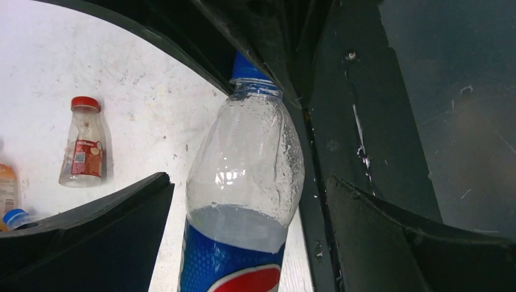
Q1. If this shot were printed on clear film and looked at from the back, would the bottle at (246, 176) appear on the left or right of the red cap at (80, 100)?
A1. left

Q2. If the red cap at (80, 100) were pushed to the left in the image, would it end up nearer the photo's centre?
A2. no

Q3. If a scanner read this picture from top to bottom, which of the bottle at (246, 176) or the red cap at (80, 100) would get scanned last?
A3. the bottle

